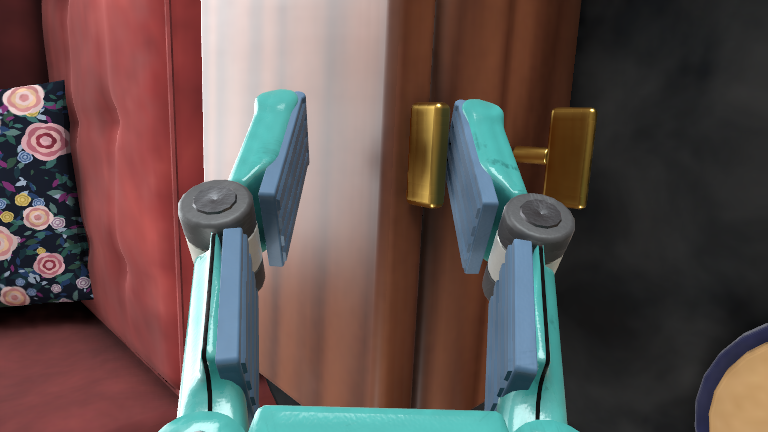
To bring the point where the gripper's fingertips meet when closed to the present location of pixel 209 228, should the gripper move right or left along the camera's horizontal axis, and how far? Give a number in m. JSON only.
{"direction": "left", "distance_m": 0.032}

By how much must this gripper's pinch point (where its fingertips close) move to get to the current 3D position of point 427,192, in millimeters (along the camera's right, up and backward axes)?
(14, -9, -5)

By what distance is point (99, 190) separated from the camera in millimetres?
721

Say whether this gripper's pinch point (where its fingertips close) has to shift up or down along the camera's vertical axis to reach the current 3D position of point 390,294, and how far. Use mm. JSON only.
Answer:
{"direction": "down", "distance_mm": 39}

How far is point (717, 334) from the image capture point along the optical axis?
17.7 centimetres

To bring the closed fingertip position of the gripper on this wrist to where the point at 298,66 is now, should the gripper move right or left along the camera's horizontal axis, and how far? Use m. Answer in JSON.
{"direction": "left", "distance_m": 0.028}

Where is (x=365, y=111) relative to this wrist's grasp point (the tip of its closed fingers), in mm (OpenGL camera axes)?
(-4, 16, -11)

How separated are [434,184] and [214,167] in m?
0.126

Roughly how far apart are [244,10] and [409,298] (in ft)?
0.422

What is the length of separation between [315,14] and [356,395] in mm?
124

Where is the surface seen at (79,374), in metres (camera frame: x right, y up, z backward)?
(-0.424, -0.221, -0.689)

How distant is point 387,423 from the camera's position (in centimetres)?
6.1

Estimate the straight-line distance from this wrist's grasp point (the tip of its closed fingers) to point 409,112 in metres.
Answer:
0.019

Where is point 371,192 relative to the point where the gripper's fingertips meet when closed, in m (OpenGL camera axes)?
(-0.002, -0.008, -0.012)

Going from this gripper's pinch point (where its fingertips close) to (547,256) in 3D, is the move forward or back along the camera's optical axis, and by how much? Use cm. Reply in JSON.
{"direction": "back", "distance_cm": 3.4}

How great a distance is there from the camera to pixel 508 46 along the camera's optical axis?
0.171 metres

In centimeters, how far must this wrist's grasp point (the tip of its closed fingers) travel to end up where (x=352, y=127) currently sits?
2.1

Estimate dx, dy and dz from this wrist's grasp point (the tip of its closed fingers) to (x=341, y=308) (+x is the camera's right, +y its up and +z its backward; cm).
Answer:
(-1.2, -4.6, -2.8)

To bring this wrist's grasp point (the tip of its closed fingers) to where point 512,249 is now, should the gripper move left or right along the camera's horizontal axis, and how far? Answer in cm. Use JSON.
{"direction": "right", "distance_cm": 2.7}

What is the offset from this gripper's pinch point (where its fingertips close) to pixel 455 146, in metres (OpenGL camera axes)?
(0.021, 0.004, 0.001)
